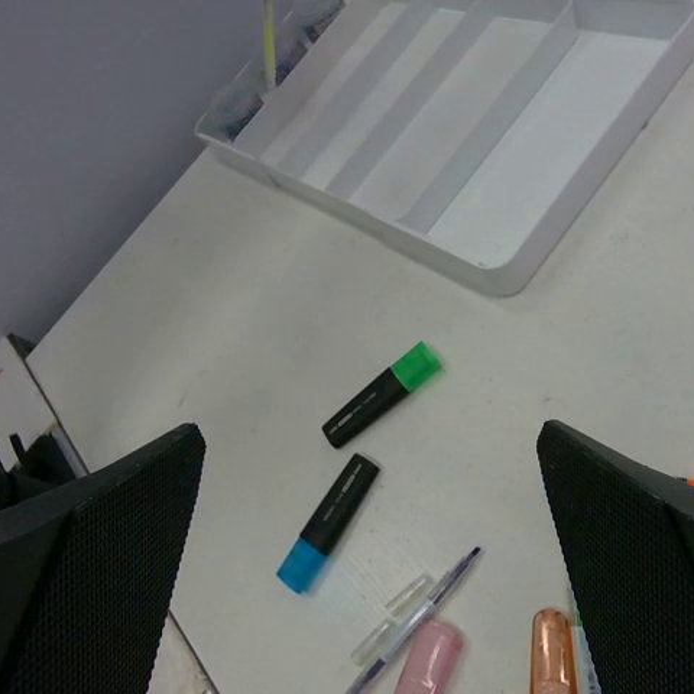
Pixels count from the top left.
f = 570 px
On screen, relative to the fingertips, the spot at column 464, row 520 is lower.
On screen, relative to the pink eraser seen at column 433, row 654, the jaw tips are higher.
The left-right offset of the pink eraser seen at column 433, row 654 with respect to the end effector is 3.6cm right.
